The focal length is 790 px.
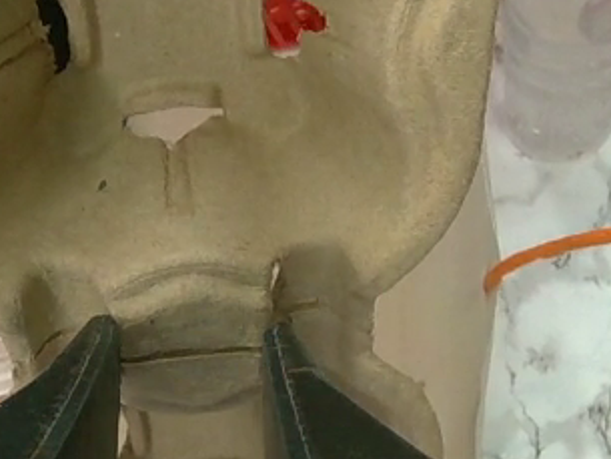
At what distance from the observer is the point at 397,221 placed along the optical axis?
143mm

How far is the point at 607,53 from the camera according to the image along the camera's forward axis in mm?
374

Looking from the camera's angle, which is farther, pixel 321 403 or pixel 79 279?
pixel 79 279

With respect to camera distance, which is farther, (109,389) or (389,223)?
(389,223)

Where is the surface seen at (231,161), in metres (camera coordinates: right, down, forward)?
(-0.015, -0.014, 0.157)

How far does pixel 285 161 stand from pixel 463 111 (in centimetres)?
4.0

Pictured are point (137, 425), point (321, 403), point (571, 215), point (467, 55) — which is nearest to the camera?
point (321, 403)

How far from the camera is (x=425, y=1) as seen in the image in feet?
0.407

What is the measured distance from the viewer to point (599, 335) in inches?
18.21

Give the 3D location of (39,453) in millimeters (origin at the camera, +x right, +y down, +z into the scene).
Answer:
(-29, 24, 82)

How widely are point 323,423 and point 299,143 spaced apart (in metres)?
0.075

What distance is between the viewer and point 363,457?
0.085 metres

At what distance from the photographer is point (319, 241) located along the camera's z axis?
0.486 ft

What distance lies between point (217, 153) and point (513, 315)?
1.165 ft

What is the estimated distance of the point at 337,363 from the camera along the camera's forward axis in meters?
0.151

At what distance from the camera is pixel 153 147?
0.157m

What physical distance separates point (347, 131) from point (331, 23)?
20mm

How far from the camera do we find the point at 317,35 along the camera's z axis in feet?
0.478

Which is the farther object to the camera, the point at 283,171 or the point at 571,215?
the point at 571,215

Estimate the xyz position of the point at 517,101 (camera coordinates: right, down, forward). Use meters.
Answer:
(0.115, -0.070, 0.442)

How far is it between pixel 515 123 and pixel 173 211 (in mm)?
365

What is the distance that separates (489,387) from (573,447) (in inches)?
2.15

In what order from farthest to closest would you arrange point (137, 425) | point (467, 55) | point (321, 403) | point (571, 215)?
point (571, 215)
point (137, 425)
point (467, 55)
point (321, 403)
